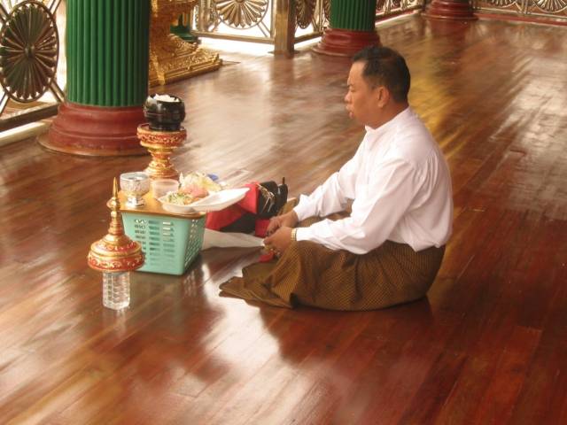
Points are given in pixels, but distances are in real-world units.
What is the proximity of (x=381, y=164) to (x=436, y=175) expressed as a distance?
0.65 ft

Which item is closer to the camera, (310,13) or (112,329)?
(112,329)

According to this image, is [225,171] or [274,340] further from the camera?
[225,171]

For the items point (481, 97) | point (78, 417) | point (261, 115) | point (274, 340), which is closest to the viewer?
point (78, 417)

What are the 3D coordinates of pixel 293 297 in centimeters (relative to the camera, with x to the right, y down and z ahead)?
(4, 31, 352)

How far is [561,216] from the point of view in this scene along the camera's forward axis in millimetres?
4832

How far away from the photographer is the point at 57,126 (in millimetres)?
5535

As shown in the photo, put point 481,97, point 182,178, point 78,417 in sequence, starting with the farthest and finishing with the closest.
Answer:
1. point 481,97
2. point 182,178
3. point 78,417

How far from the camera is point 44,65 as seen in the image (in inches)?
233

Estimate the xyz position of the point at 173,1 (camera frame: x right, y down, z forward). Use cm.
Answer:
(-86, -164, 764)

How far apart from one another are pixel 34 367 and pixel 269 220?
148 cm

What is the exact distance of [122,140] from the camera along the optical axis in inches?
214

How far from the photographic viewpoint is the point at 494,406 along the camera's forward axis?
2.93 m

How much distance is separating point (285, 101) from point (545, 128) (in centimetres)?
186

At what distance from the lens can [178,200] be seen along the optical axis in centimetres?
366

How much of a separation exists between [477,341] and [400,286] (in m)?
0.34

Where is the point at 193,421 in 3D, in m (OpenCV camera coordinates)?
(-0.25, 0.58, 2.73)

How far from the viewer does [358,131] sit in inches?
254

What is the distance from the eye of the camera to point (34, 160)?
5219mm

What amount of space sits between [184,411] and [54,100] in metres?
3.84

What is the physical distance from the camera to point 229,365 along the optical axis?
3090 mm

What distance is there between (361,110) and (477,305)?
0.87m

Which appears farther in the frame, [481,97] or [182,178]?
[481,97]
